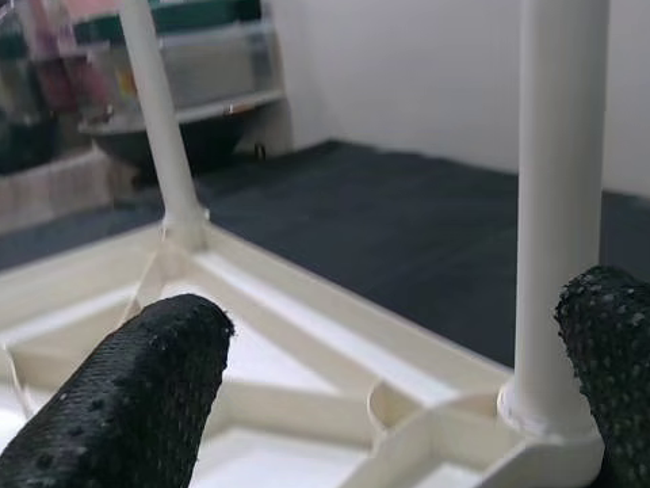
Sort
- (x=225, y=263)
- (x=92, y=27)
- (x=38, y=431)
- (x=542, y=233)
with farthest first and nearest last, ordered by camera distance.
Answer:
1. (x=92, y=27)
2. (x=225, y=263)
3. (x=542, y=233)
4. (x=38, y=431)

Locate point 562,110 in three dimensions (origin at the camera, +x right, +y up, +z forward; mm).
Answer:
(105, 59, 239)

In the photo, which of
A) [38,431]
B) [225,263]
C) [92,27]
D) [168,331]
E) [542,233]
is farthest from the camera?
[92,27]

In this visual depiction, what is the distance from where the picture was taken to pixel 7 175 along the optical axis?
46.69 inches

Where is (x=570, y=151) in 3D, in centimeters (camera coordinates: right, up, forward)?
(11.1, 4.2, 24.3)

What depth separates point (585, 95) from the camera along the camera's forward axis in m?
0.23

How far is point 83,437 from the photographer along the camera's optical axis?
61 mm

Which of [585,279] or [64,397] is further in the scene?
[585,279]

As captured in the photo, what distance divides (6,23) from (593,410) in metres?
1.42

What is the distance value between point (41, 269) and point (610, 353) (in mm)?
578

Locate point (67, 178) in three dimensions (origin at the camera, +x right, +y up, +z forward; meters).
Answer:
(-0.572, 0.145, 1.257)

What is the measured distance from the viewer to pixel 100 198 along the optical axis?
4.306 feet

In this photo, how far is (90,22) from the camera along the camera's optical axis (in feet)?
3.33

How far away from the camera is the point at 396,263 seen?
560 mm

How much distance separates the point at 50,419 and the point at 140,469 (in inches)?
0.46

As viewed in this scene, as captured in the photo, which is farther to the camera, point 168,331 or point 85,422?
point 168,331

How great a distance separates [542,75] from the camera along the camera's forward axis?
24.1cm

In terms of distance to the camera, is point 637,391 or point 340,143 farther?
point 340,143

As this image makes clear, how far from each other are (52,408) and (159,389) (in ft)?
0.04

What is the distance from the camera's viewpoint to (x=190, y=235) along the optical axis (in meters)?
0.63

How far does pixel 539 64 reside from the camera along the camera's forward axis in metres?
0.24

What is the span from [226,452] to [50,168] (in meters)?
1.10
